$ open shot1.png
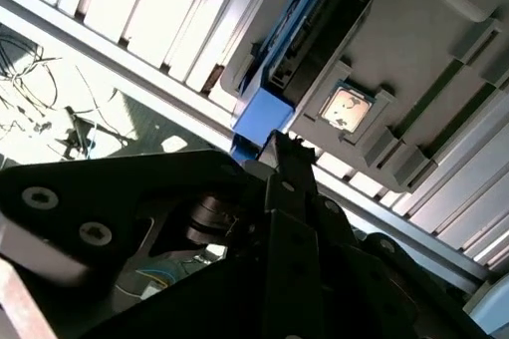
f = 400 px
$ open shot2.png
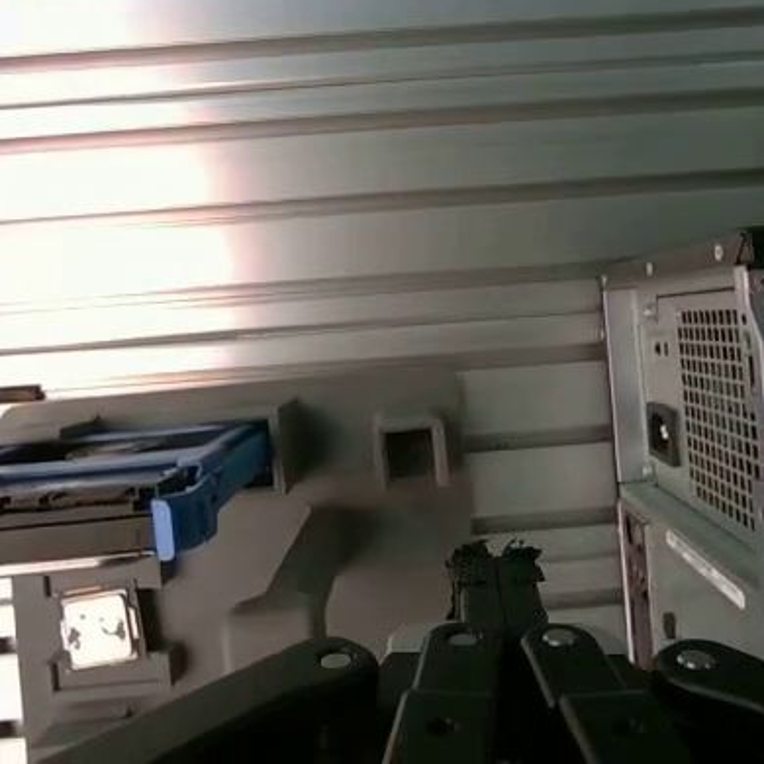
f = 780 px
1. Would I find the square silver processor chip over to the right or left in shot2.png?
Left.
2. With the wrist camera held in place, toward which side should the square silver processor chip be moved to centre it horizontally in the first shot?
Left.
